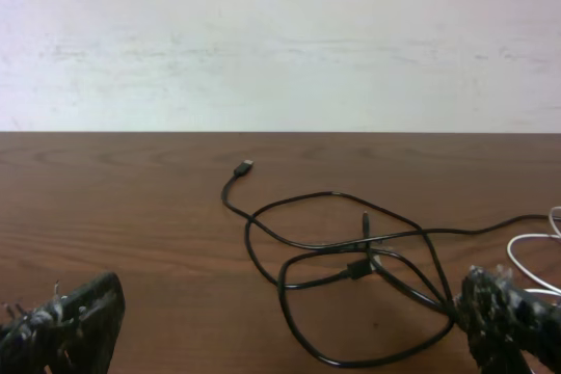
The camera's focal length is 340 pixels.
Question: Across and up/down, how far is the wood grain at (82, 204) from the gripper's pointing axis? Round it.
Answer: Left 26 cm and down 13 cm

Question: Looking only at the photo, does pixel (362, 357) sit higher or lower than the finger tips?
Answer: Lower

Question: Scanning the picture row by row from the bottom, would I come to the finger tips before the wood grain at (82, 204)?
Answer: Yes

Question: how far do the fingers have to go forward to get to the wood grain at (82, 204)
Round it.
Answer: 31 cm

